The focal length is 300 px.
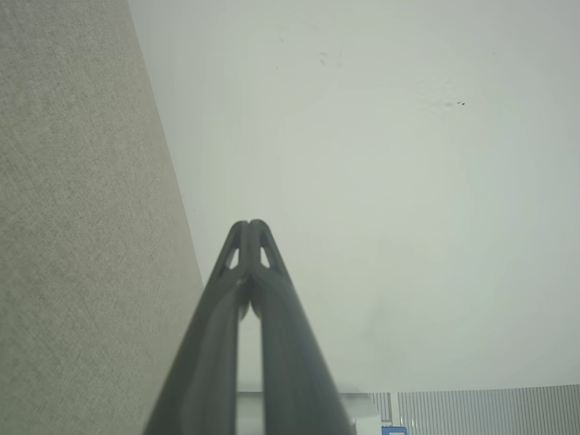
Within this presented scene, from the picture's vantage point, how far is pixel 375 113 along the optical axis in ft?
1.913

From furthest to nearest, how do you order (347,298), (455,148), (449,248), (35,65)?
(347,298), (449,248), (455,148), (35,65)

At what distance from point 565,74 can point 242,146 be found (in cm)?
61.4

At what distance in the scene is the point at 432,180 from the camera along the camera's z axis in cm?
68.3

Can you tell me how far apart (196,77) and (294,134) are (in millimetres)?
214

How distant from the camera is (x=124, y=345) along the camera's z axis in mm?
248

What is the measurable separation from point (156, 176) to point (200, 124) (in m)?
0.277

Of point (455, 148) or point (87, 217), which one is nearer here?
point (87, 217)

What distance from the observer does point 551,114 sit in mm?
603

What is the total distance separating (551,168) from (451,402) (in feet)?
3.017

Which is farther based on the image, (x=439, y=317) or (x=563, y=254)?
(x=439, y=317)

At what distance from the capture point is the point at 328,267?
838 millimetres

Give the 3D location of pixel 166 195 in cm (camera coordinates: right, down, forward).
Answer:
(-15.5, -2.8, 35.8)

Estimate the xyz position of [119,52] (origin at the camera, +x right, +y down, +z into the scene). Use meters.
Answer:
(-0.164, -0.161, 0.264)

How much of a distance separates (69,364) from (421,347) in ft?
3.512

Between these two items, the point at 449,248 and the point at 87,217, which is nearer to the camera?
the point at 87,217

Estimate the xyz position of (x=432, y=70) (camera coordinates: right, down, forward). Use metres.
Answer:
(0.253, -0.263, 0.542)

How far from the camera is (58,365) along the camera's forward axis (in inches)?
6.87

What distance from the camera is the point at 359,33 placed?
1.629 feet

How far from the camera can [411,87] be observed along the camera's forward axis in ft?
1.830

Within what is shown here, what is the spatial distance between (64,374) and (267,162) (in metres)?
0.513

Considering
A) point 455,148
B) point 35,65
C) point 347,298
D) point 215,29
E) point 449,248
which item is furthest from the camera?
point 347,298

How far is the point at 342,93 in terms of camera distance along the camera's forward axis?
55.5cm
